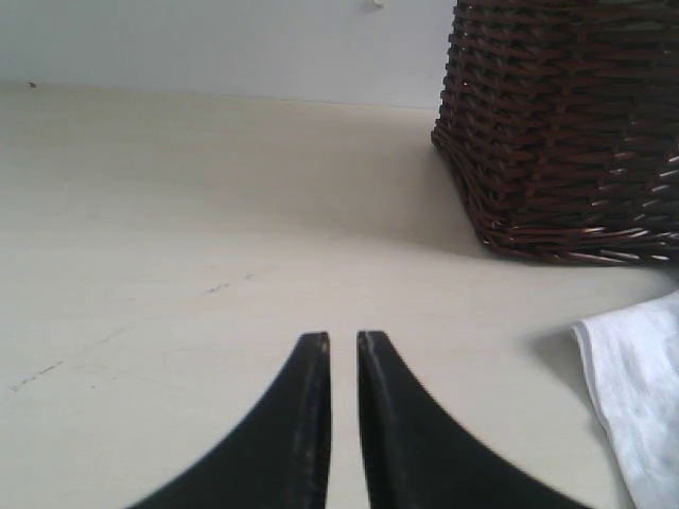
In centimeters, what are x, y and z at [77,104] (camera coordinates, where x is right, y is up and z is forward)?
(-29.6, 14.5, 60.2)

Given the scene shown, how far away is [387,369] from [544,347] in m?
0.278

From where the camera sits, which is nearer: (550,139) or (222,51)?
(550,139)

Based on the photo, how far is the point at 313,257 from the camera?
0.405 meters

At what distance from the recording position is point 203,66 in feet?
2.150

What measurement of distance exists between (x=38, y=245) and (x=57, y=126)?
0.701 ft

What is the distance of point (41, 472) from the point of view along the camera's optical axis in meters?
0.247

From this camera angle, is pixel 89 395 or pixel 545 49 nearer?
pixel 89 395

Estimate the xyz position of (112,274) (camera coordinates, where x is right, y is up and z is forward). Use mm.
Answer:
(-157, -30, 368)

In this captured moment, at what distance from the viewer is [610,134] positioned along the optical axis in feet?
1.142

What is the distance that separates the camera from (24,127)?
1.771ft

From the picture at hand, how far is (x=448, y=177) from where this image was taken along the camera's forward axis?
1.767ft

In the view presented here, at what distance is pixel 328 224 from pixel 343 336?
0.133 meters

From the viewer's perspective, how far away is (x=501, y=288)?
388 millimetres

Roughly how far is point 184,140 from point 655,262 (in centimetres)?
45.1

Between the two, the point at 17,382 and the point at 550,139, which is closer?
the point at 17,382

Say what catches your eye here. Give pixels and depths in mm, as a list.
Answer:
- T-shirt (637, 392): 308 mm
- basket (562, 127): 349 mm

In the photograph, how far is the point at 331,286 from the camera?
377 mm
